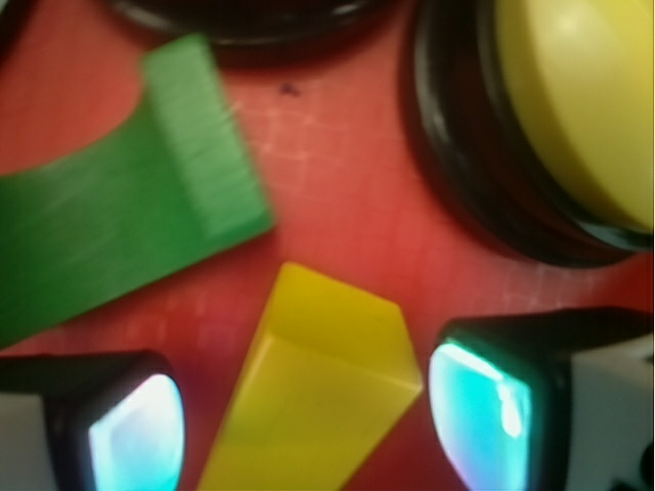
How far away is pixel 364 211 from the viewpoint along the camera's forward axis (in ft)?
0.258

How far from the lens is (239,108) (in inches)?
2.95

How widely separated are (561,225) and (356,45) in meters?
0.058

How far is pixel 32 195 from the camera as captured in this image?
68mm

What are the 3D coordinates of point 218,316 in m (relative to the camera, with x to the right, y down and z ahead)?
(-0.021, 0.015, 0.078)

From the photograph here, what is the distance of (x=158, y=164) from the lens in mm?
68

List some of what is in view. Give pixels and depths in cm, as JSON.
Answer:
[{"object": "green block", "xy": [124, 225], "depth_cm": 6.8}, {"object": "yellow wedge", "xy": [318, 389], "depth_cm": 5.8}]

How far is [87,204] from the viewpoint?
0.068 metres

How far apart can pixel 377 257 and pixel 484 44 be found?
0.046 meters

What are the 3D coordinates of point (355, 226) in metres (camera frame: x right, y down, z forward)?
(0.010, -0.006, 0.079)

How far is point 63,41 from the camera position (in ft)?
0.231

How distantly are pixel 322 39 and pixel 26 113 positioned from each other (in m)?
0.069

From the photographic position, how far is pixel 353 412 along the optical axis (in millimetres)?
60

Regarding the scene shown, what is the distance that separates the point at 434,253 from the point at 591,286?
0.046m

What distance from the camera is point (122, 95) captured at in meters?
0.073
